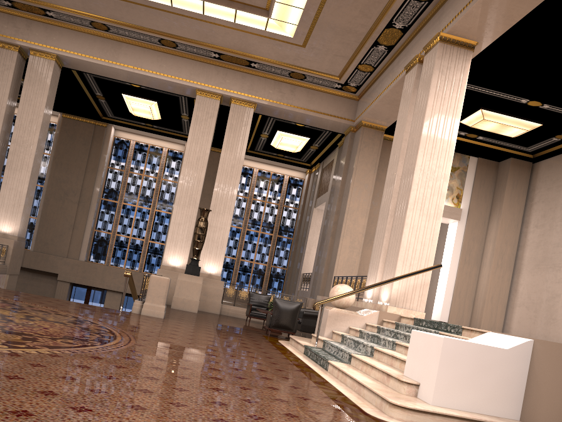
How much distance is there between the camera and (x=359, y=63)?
1501 centimetres

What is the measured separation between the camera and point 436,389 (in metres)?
5.17

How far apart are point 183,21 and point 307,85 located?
413 centimetres

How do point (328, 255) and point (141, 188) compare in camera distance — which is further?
point (141, 188)

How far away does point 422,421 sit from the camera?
4.83 meters

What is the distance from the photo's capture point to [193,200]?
16.3 meters

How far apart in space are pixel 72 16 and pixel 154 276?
8.79 metres

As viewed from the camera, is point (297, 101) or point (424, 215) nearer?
point (424, 215)

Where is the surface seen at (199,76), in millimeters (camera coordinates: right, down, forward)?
(-2362, -3885, 16640)

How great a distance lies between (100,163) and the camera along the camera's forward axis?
2275cm

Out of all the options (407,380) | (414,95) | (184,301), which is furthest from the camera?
(184,301)

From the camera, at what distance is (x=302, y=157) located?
2281 centimetres

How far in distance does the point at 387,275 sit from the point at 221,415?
740cm

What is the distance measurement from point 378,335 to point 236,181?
9.12m

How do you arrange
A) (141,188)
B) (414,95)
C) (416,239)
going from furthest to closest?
(141,188) → (414,95) → (416,239)

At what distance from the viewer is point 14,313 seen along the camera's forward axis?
712 centimetres

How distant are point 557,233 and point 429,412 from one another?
12.1 meters

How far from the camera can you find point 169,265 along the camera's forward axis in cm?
1601

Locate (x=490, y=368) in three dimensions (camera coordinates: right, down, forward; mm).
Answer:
(2039, 1529, 5268)

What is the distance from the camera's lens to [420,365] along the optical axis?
560 cm

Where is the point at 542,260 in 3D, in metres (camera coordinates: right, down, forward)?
(7.36, 1.41, 15.54)

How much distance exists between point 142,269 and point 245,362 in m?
17.2
